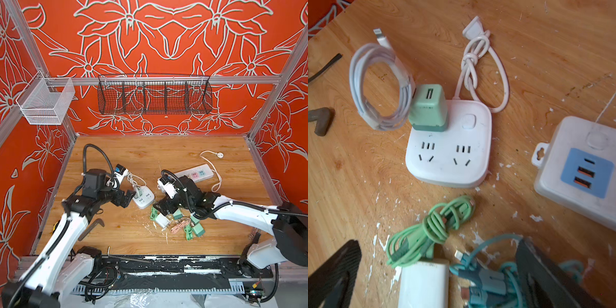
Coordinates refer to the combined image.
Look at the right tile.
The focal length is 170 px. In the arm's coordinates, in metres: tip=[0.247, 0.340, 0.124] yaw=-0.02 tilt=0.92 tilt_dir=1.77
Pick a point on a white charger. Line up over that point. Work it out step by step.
White charger: pixel (424, 283)
Spot straight below the gripper: (463, 238)
Offset right in the picture ≈ -0.036 m
Offset up in the picture ≈ -0.034 m
Picture right, in the arm's axes = (cos(yaw), sin(yaw)) = (cos(-0.02), sin(-0.02)) = (1.000, -0.020)
Picture up, in the arm's axes = (-sin(yaw), cos(yaw)) = (0.020, 1.000)
Move = offset right × picture right + offset up × picture up = -0.036 × (1.000, -0.020) + (-0.034) × (0.020, 1.000) = (-0.037, -0.033) m
Goal = tip + move = (0.247, 0.340) + (-0.037, -0.033) = (0.210, 0.307) m
Length of the move = √((-0.037)² + (-0.033)²) = 0.050 m
Lined up already (within 0.02 m)? 0.050 ≥ 0.02, so no
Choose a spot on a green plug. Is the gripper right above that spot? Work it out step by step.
Green plug: pixel (428, 107)
Spot straight below the gripper: (463, 238)
Offset right in the picture ≈ -0.014 m
Offset up in the picture ≈ 0.110 m
Picture right, in the arm's axes = (cos(yaw), sin(yaw)) = (cos(-0.02), sin(-0.02)) = (1.000, -0.020)
Picture up, in the arm's axes = (-sin(yaw), cos(yaw)) = (0.020, 1.000)
Move = offset right × picture right + offset up × picture up = -0.014 × (1.000, -0.020) + 0.110 × (0.020, 1.000) = (-0.012, 0.110) m
Goal = tip + move = (0.247, 0.340) + (-0.012, 0.110) = (0.235, 0.450) m
Length of the move = √((-0.012)² + 0.110²) = 0.111 m
Lined up (within 0.02 m)? 0.111 ≥ 0.02, so no
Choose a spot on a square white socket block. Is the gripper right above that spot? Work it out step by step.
Square white socket block: pixel (448, 164)
Spot straight below the gripper: (463, 238)
Offset right in the picture ≈ -0.007 m
Offset up in the picture ≈ 0.070 m
Picture right, in the arm's axes = (cos(yaw), sin(yaw)) = (cos(-0.02), sin(-0.02)) = (1.000, -0.020)
Picture up, in the arm's axes = (-sin(yaw), cos(yaw)) = (0.020, 1.000)
Move = offset right × picture right + offset up × picture up = -0.007 × (1.000, -0.020) + 0.070 × (0.020, 1.000) = (-0.006, 0.070) m
Goal = tip + move = (0.247, 0.340) + (-0.006, 0.070) = (0.241, 0.410) m
Length of the move = √((-0.006)² + 0.070²) = 0.070 m
Lined up (within 0.02 m)? 0.070 ≥ 0.02, so no
